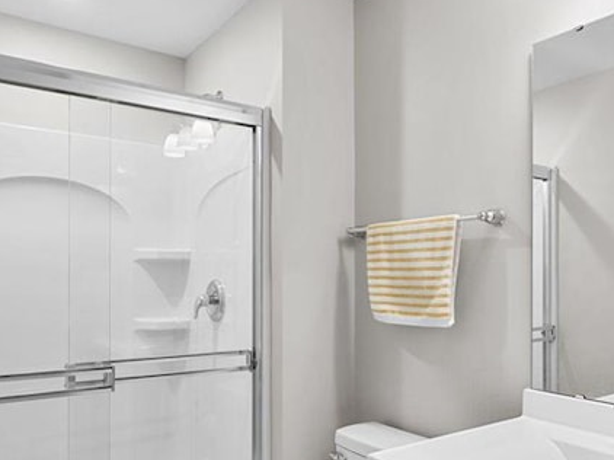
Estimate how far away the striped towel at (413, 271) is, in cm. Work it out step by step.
Endpoints: (412, 219), (412, 327)
Actual size ≈ 33.0 cm
Size in the image = 327 - 219 = 108 px
Focal length ≈ 610 px
Distance = focal length · actual size / size in the image = 610 · 33.0 / 108 = 186.4 cm
